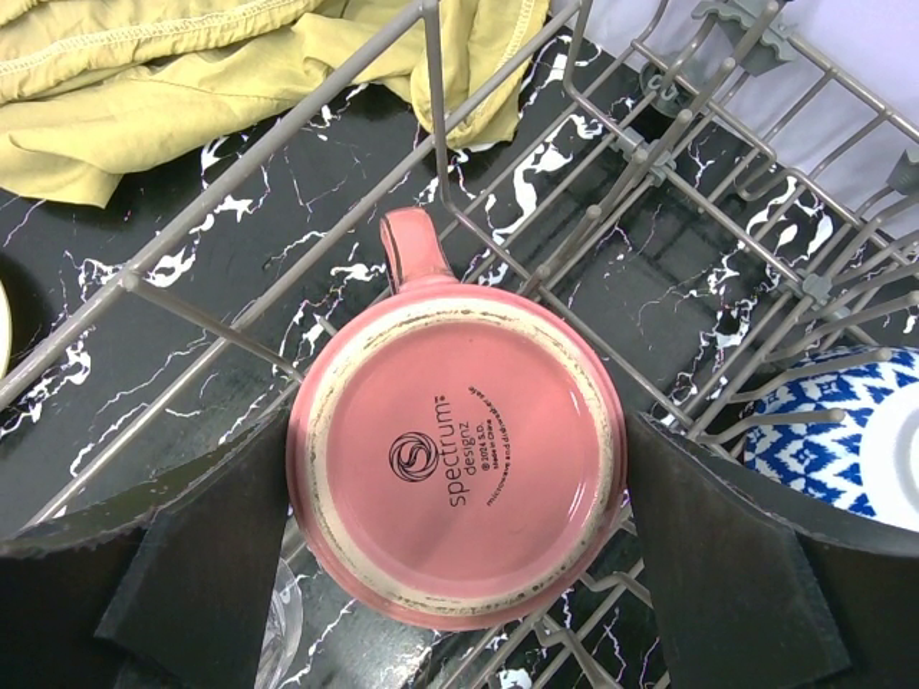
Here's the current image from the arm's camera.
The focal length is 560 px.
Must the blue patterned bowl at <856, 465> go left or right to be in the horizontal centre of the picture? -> left
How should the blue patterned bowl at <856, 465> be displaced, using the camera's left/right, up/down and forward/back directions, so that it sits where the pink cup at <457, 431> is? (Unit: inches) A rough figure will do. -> 6 inches to the left, 1 inch up, 3 inches back
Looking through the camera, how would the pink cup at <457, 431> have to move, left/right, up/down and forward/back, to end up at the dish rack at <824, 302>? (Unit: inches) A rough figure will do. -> 7 inches to the right, 2 inches up, 5 inches forward
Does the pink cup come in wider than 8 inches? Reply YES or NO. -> NO
